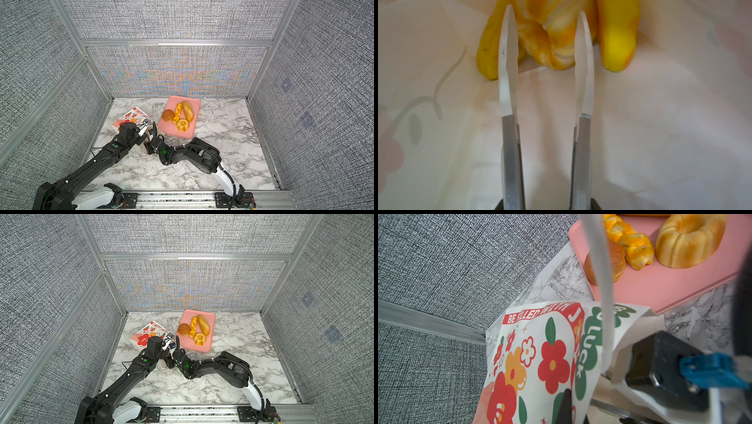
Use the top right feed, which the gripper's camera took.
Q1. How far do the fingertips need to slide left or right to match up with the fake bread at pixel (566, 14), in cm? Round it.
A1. 2 centimeters right, approximately.

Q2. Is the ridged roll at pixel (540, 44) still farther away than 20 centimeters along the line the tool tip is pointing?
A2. no

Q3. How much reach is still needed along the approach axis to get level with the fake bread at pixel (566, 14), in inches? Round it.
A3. 4 inches forward.

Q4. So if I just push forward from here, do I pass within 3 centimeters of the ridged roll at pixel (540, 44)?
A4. no

